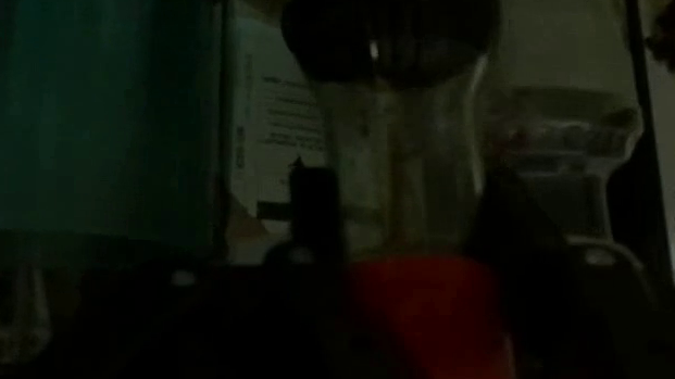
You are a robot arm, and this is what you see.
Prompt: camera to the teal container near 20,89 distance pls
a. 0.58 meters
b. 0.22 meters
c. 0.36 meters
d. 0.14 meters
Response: d

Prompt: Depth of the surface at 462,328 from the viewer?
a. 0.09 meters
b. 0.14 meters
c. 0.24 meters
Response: b

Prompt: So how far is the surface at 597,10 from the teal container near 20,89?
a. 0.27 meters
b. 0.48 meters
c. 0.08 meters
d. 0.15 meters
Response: d

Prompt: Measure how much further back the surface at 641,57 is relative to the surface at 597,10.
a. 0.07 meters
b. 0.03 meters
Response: b

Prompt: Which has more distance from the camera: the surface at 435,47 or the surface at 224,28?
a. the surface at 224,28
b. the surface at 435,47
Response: a

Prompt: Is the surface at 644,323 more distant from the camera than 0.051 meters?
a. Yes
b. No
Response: a

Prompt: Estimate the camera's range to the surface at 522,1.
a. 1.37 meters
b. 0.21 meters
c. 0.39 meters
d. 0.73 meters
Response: b

